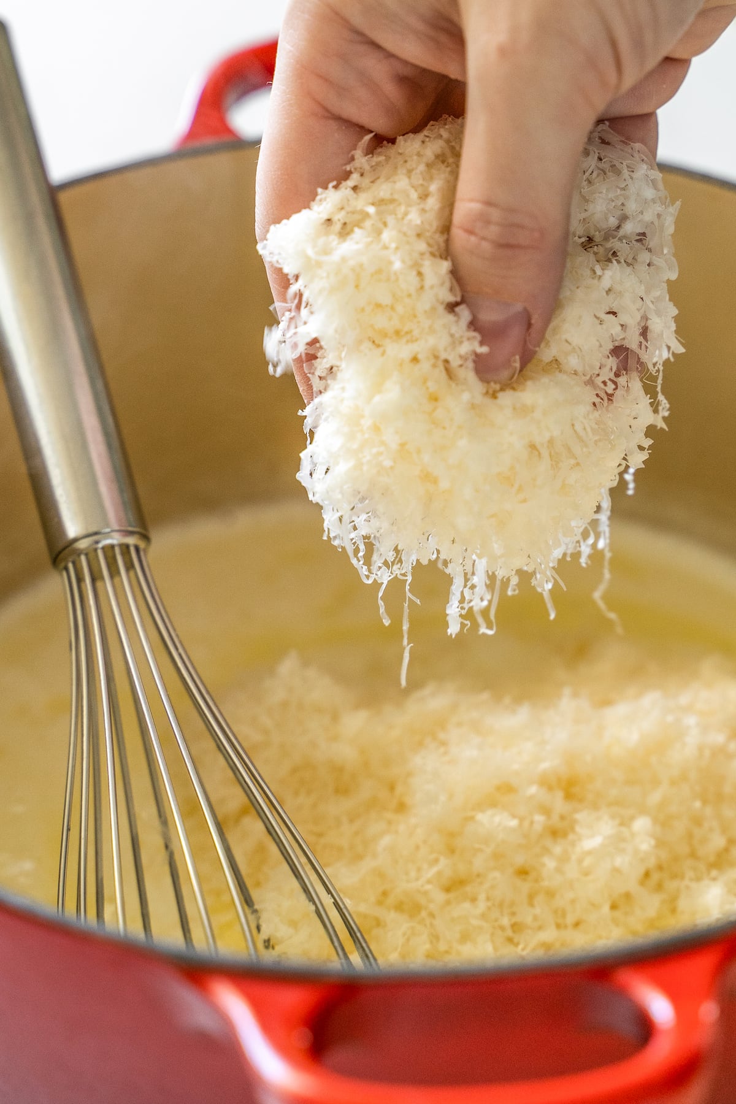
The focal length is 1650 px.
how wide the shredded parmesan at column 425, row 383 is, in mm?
85 mm
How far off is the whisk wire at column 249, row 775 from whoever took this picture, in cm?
38.6 cm
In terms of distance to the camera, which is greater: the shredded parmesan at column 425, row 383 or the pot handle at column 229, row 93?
the pot handle
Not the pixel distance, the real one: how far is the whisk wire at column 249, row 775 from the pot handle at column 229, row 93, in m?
0.222 m
